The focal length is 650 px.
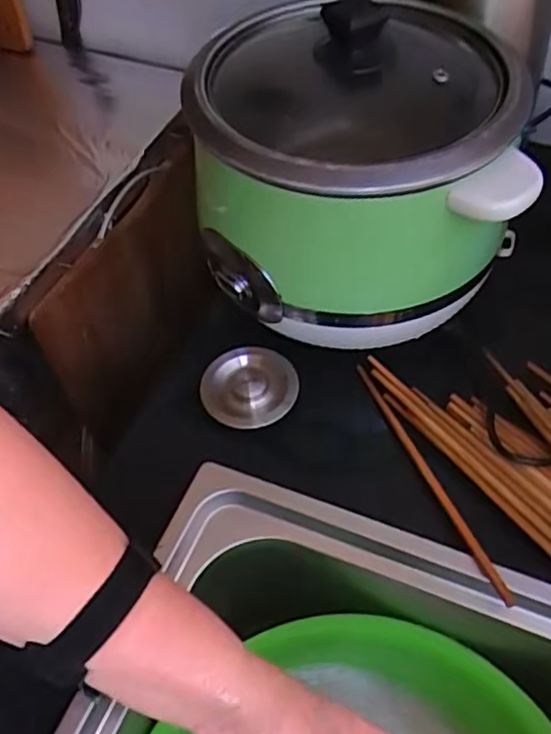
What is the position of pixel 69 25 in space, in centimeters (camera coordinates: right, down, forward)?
(-27.6, -45.9, 89.4)

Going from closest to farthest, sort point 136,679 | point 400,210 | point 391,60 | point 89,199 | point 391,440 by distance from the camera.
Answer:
point 136,679 → point 400,210 → point 391,60 → point 391,440 → point 89,199

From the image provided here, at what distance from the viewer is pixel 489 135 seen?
0.441 metres

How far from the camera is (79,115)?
0.911 meters

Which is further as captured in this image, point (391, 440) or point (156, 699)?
point (391, 440)

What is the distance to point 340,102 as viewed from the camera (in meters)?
0.527

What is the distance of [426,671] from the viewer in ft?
1.741

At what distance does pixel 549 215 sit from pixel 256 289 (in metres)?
0.269

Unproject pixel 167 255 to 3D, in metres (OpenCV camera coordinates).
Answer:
(-0.135, -0.140, 0.830)

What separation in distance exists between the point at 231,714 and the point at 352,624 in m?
0.204

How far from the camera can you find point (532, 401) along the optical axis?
1.797 feet

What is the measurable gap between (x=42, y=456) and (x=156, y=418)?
0.332 meters

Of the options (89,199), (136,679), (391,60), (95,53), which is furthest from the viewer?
(95,53)

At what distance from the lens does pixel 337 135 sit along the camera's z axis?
0.580 metres

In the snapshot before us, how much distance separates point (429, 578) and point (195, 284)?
48.7 centimetres

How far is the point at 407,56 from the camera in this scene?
1.618 feet

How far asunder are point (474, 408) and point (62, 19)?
0.756 metres

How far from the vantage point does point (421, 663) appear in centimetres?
53.0

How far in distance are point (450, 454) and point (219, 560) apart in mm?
204

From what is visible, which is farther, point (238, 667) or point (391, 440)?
point (391, 440)

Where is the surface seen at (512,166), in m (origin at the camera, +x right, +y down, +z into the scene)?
(0.164, -0.138, 0.448)

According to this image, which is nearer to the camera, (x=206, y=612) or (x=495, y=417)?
(x=206, y=612)

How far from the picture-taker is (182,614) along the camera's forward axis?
1.183 ft
